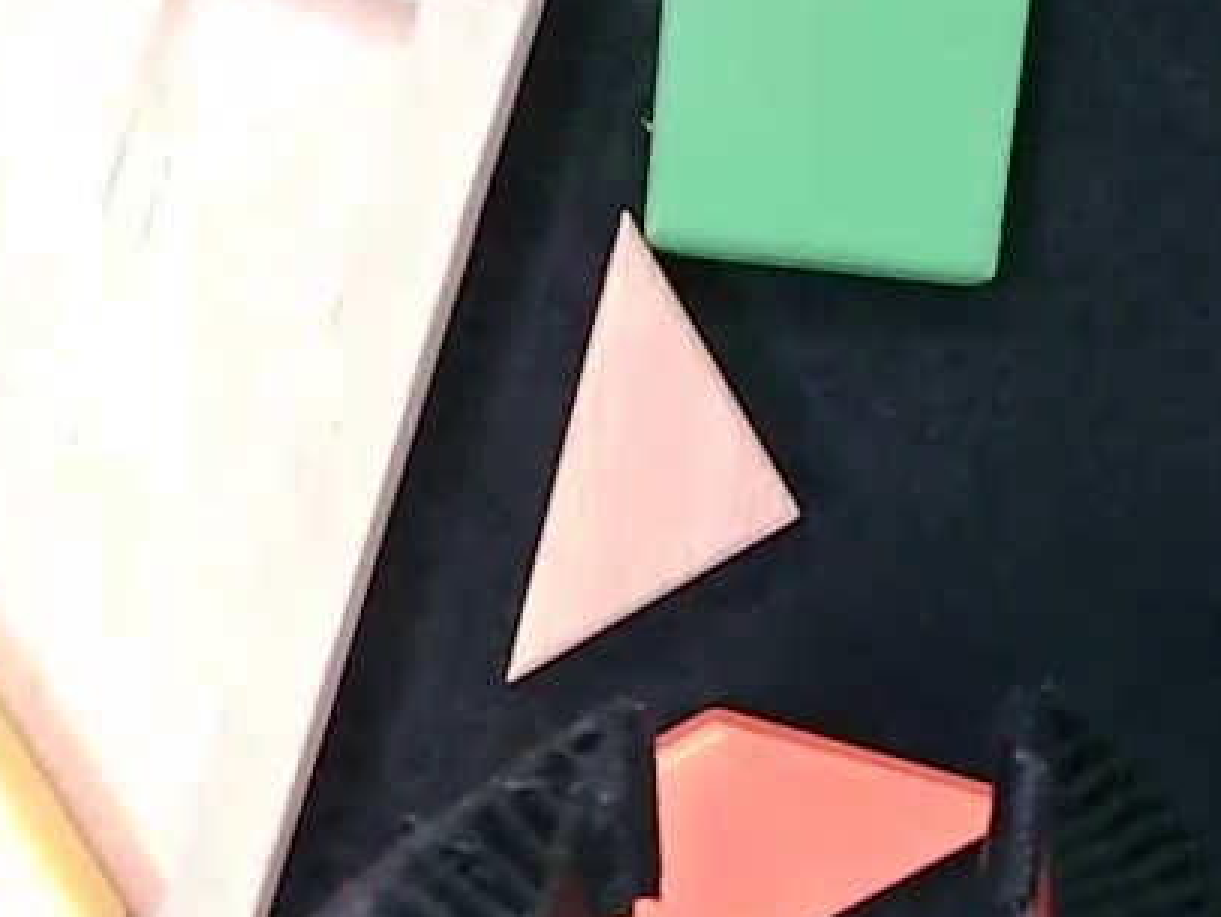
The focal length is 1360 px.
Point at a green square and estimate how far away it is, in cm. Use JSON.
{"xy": [846, 76], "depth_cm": 13.5}
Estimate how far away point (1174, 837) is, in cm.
10.9
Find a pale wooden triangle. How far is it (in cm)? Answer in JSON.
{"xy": [642, 458], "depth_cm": 14.0}
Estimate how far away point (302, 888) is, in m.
0.15
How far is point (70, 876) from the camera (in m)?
0.14
